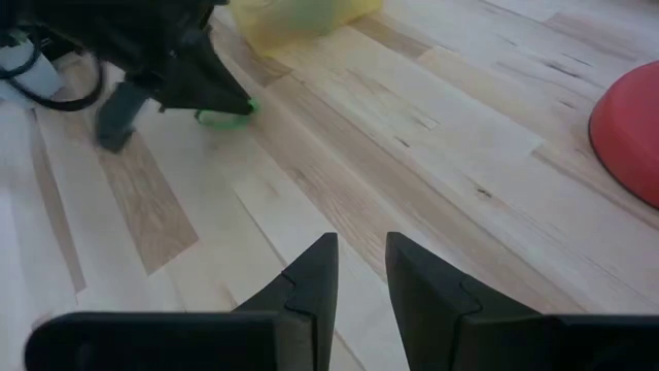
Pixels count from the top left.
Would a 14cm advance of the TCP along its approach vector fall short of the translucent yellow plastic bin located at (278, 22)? yes
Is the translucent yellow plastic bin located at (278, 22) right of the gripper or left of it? left
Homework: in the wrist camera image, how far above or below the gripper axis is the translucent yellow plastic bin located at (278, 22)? up by 9.7cm
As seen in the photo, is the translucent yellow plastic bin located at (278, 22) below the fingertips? no
